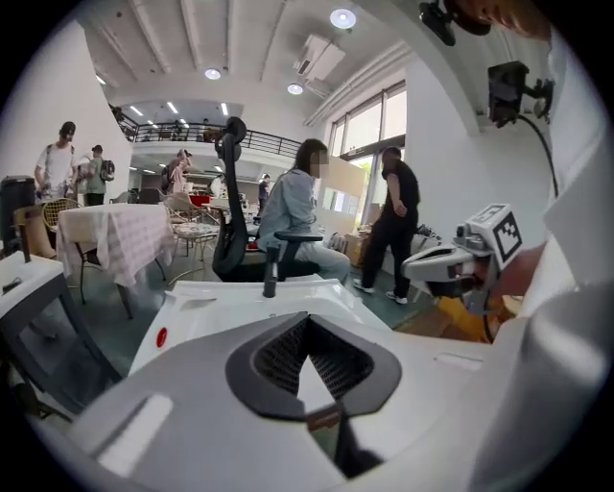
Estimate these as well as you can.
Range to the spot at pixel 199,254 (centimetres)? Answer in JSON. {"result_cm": 169.3}
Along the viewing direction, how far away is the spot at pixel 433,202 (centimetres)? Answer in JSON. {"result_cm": 181.3}
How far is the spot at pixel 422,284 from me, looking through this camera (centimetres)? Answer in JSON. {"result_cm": 179.0}
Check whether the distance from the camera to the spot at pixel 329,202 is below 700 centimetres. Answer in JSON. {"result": true}
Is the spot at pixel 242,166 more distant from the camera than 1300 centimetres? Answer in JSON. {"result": false}
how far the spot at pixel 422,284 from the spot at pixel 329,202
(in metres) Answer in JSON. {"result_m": 2.322}
